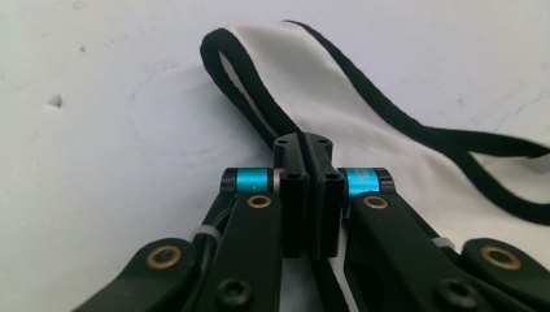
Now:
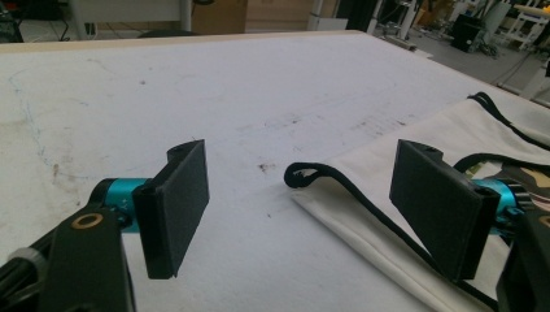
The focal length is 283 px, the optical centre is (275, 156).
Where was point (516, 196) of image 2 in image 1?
on the gripper
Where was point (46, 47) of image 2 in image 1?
out of view
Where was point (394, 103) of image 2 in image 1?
out of view
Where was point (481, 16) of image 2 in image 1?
out of view
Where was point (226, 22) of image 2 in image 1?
out of view
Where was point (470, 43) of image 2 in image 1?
out of view
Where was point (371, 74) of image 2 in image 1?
out of view
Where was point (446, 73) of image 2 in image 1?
out of view
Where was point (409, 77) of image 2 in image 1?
out of view
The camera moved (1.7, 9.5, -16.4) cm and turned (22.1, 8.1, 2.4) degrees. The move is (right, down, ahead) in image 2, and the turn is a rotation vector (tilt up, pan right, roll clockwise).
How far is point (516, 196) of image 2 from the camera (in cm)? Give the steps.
In image 1: it moves with the camera, so can't triangulate
Depth by eye ≈ 7.5 cm
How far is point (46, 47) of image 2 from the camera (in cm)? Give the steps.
In image 1: out of view, so can't triangulate
Depth by eye ≈ 28.9 cm
